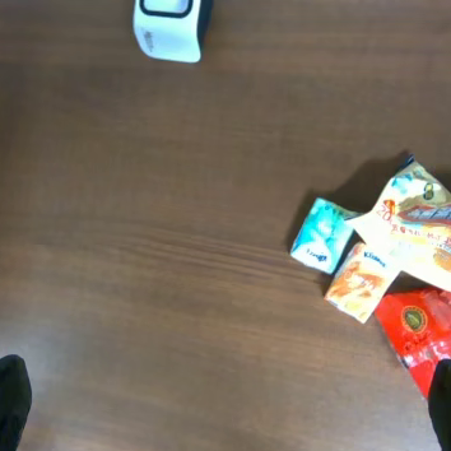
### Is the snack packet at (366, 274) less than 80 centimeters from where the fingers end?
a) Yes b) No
a)

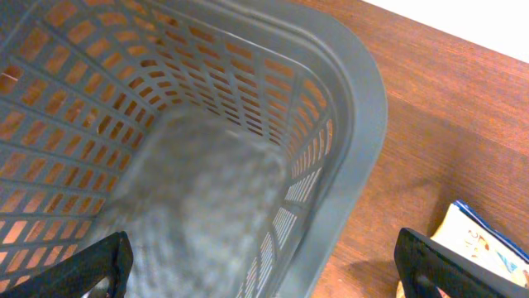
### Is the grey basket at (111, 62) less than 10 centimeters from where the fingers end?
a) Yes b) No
b)

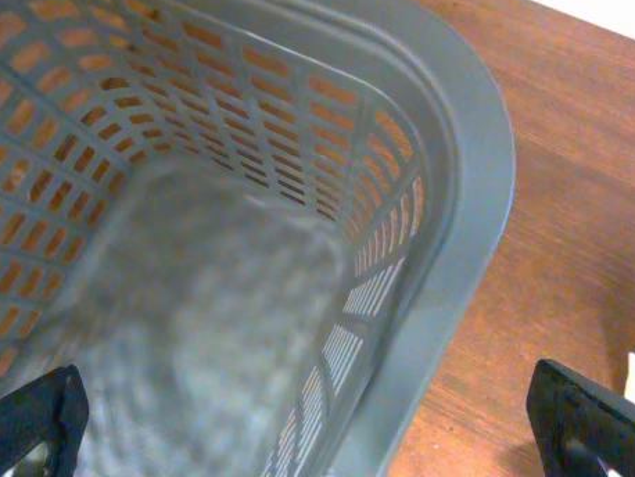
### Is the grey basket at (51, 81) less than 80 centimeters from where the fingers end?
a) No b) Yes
b)

